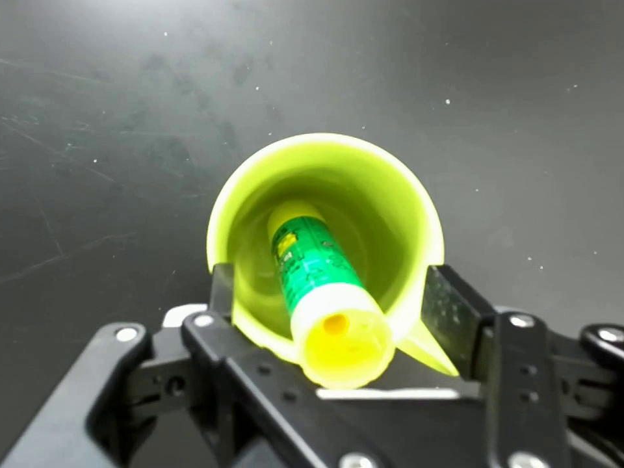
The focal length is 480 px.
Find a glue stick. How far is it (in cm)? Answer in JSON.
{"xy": [341, 332], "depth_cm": 15.4}
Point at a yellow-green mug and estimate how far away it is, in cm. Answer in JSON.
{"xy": [329, 169], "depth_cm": 19.9}
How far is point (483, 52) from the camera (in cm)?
28.2
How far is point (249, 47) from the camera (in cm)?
28.6
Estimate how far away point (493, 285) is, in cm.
26.5
